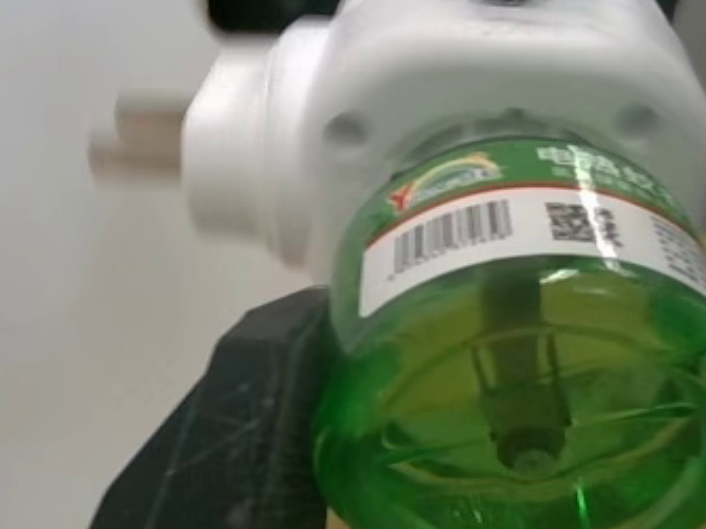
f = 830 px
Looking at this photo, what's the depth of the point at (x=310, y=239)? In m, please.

0.108 meters

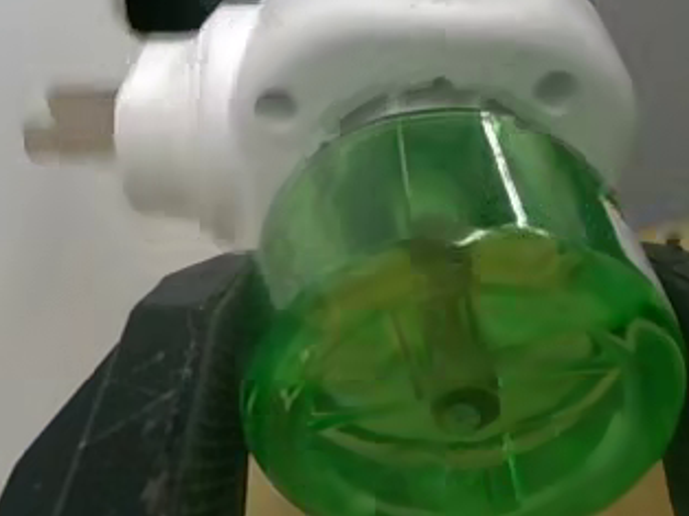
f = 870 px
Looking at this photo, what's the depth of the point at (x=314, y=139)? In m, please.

0.106 meters

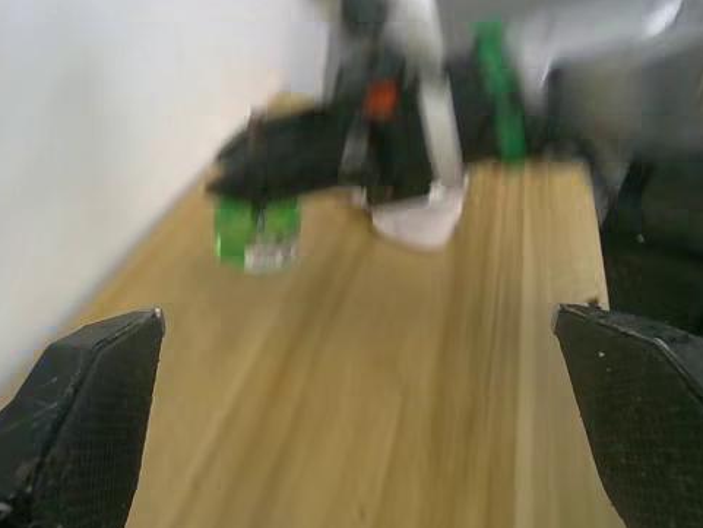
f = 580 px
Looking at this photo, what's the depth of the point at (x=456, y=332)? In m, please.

0.355 meters

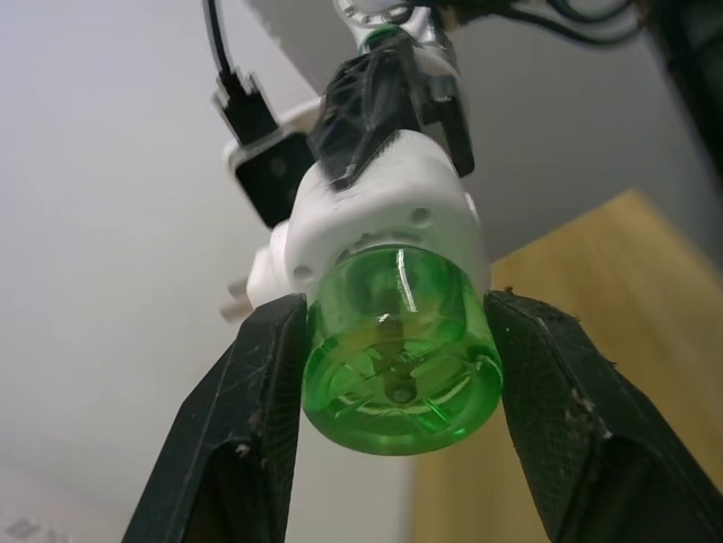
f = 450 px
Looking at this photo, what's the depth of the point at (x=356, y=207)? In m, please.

0.105 meters

